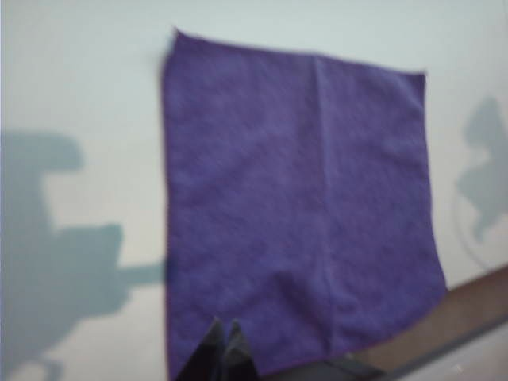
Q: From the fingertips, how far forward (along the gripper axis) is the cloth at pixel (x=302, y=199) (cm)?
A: 23.1
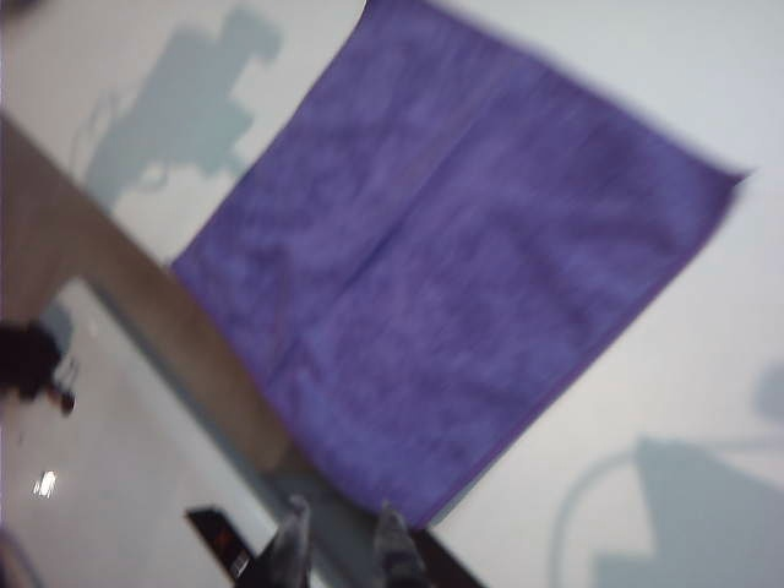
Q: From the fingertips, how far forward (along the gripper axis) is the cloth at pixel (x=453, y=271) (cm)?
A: 24.8
